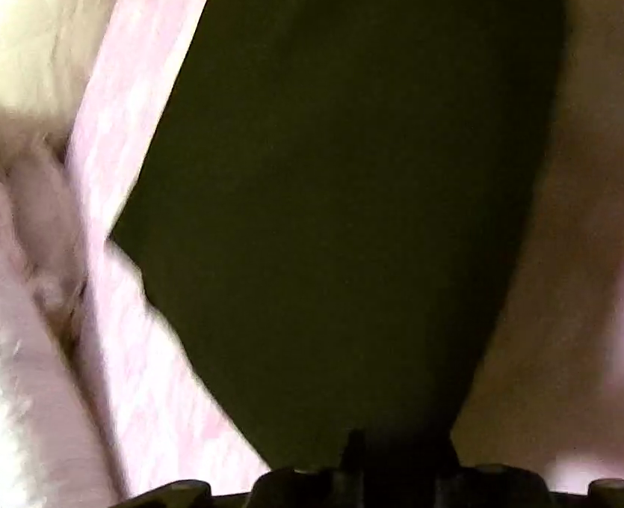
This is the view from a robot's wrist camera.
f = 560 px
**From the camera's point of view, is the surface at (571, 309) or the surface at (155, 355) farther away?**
the surface at (155, 355)

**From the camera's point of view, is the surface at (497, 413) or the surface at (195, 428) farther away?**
the surface at (195, 428)

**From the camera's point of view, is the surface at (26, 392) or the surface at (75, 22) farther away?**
the surface at (75, 22)

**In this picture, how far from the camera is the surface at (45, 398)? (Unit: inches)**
approx. 21 inches

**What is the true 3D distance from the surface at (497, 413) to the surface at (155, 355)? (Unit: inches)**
approx. 13 inches

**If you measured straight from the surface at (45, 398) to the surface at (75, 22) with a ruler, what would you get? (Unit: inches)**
approx. 25 inches

